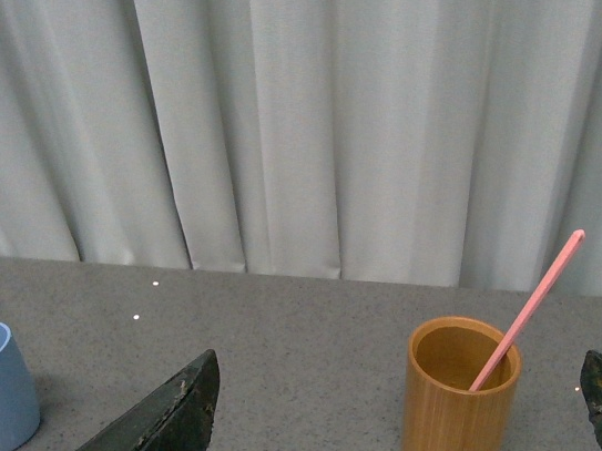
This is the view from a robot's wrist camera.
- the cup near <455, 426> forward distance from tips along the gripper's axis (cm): 14
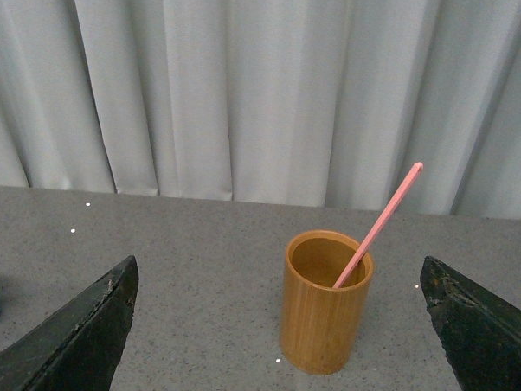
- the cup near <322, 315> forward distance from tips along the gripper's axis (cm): 14
